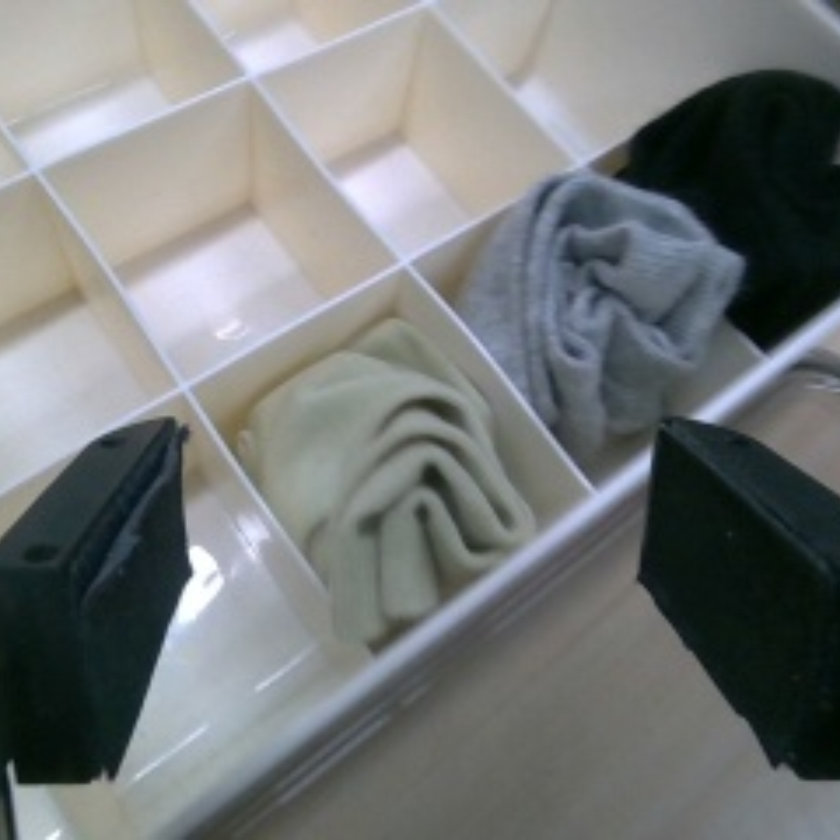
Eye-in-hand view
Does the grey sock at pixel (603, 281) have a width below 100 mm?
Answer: Yes.
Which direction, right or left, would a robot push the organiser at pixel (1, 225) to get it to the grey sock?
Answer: Right.
